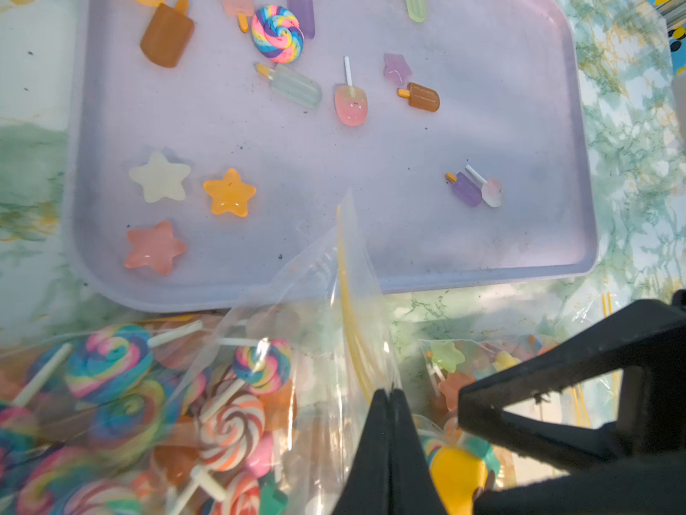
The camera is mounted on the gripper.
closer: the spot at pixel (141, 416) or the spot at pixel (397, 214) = the spot at pixel (141, 416)
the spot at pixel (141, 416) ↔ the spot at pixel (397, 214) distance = 15.2 cm
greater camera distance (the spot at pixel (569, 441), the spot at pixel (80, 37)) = the spot at pixel (80, 37)
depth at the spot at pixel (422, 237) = 19.5 cm
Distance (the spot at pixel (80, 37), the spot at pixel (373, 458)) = 18.9 cm
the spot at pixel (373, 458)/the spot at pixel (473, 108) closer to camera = the spot at pixel (373, 458)
